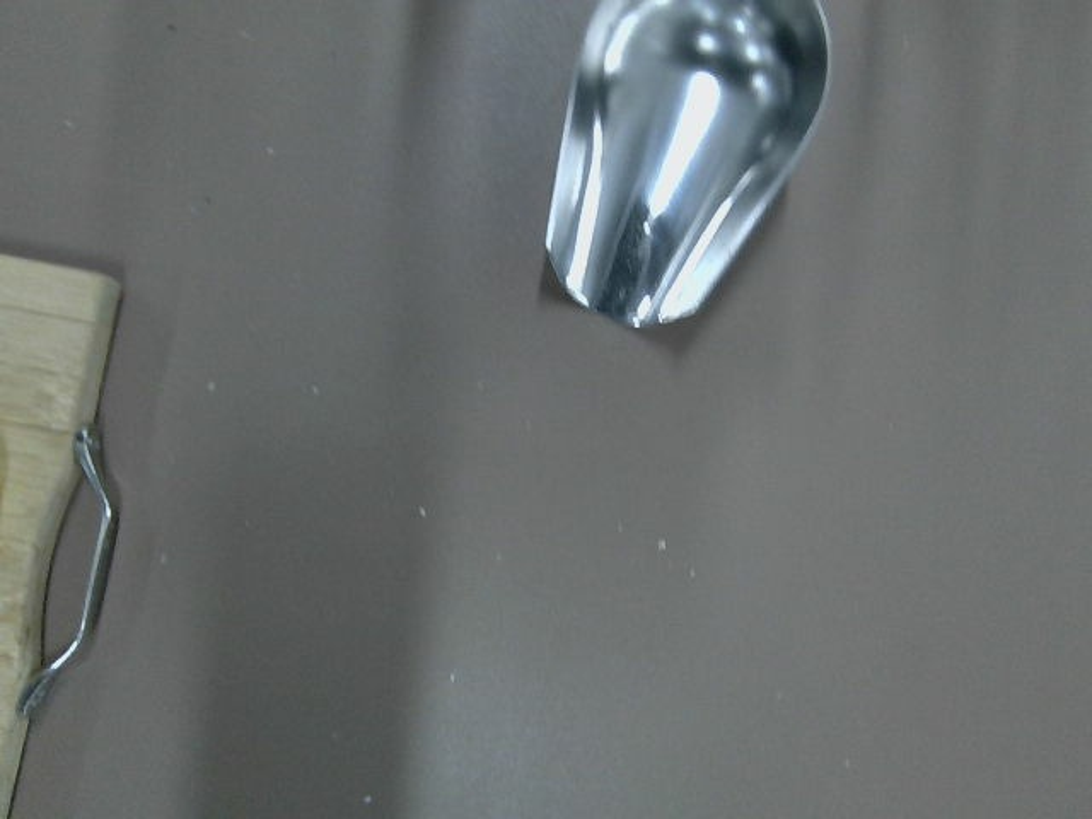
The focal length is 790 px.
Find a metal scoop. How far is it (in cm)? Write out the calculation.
Position in the image: (695, 98)
Endpoints: (563, 134), (786, 174)
Apparent size = √((786 − 563)² + (174 − 134)²) = 227 px
True size ≈ 9.2 cm
Distance = focal length × true size / apparent size = 790 × 9.2 / 227 = 32.0 cm
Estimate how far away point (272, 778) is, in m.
0.33
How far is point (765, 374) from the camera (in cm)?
34.5
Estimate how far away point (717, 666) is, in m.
0.34
